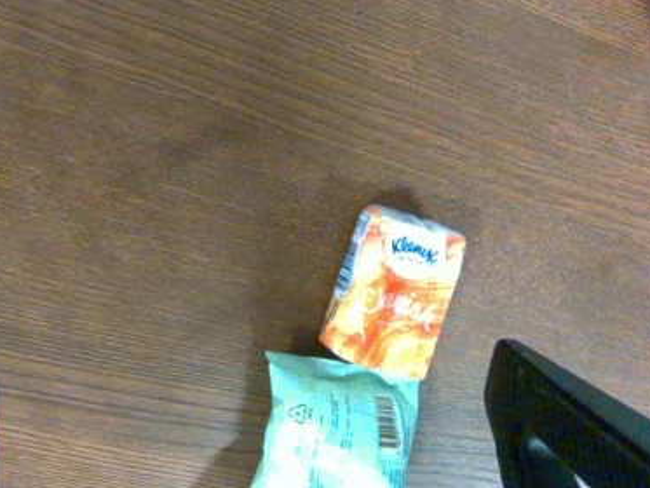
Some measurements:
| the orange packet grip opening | 55 mm |
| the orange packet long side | 77 mm |
